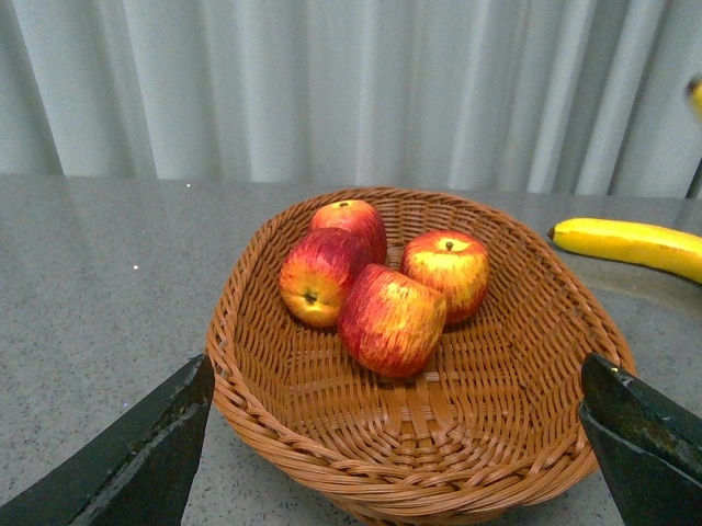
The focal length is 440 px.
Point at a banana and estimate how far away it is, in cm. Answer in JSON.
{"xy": [649, 246], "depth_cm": 44.4}
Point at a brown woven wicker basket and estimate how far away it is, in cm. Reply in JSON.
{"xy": [474, 438], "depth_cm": 24.9}
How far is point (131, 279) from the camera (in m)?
0.418
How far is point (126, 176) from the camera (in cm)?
72.0
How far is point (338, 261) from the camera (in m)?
0.306
